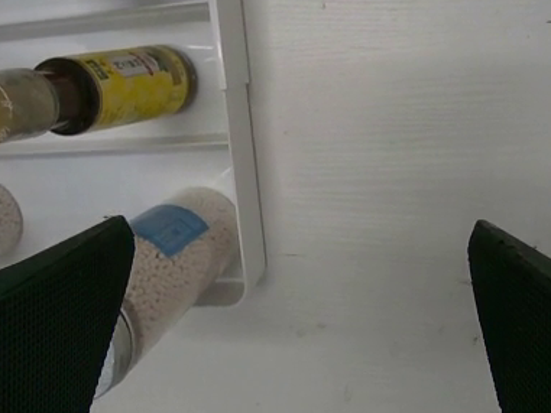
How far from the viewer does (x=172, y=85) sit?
326 millimetres

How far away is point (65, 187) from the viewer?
0.408 m

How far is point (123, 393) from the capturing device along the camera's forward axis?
0.451 metres

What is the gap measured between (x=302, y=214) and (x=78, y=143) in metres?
0.162

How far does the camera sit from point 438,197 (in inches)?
13.17

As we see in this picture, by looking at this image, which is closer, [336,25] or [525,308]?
[525,308]

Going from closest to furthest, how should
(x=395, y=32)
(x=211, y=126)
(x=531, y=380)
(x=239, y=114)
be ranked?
(x=531, y=380)
(x=395, y=32)
(x=239, y=114)
(x=211, y=126)

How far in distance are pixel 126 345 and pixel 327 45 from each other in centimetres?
19.8

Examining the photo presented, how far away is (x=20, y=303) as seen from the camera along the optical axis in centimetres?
10.0

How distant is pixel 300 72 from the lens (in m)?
0.339

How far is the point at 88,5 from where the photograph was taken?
0.363 metres

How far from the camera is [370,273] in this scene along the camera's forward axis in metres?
0.362

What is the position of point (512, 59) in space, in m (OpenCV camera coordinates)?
(0.132, -0.081, 0.300)

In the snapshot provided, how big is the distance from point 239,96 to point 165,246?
10.1cm

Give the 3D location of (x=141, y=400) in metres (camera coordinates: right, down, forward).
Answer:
(-0.101, 0.147, 0.448)

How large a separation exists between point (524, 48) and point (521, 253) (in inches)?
8.81

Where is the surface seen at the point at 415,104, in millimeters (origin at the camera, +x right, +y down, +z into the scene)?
(82, -60, 323)

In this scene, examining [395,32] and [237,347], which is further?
[237,347]

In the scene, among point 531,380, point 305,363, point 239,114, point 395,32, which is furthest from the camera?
point 305,363

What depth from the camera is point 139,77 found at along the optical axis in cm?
29.6

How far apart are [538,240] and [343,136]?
131 mm

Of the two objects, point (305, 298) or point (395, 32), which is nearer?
point (395, 32)

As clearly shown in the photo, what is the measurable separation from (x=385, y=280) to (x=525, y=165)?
4.41 inches
